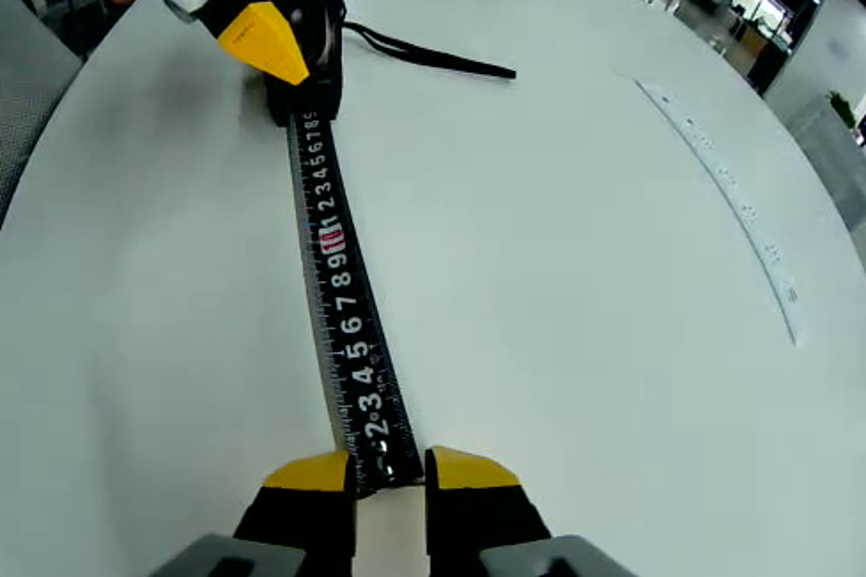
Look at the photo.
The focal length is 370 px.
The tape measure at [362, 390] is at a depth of 4.9 in.
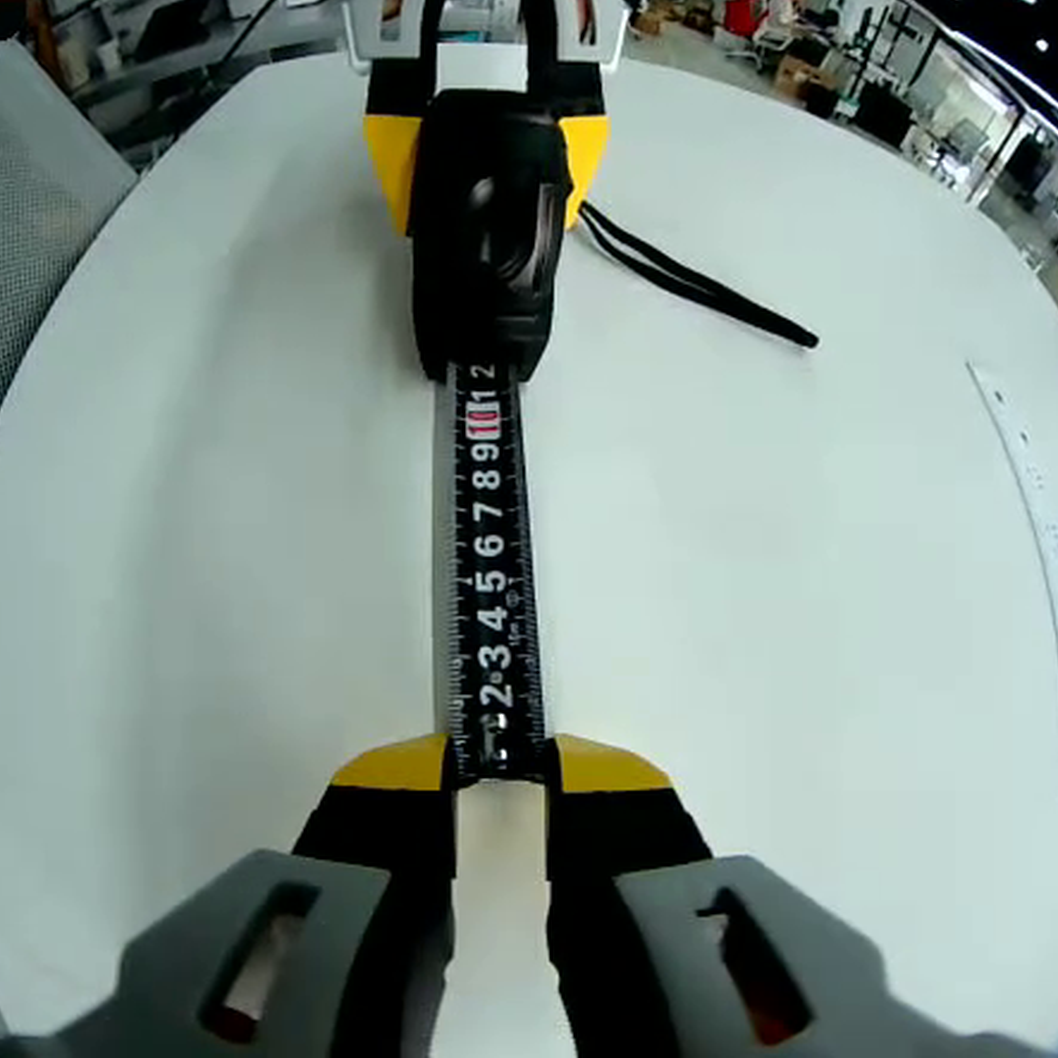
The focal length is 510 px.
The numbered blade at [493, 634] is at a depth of 4.7 in.
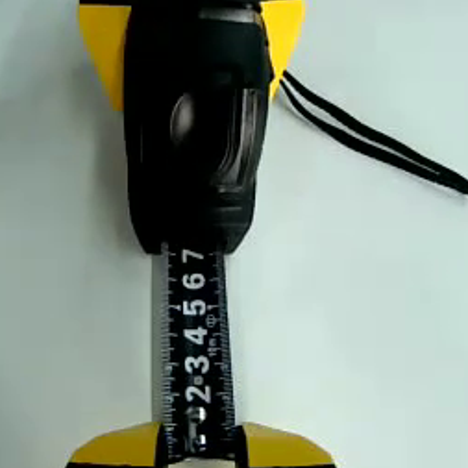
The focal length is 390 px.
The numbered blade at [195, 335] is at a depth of 4.8 in.
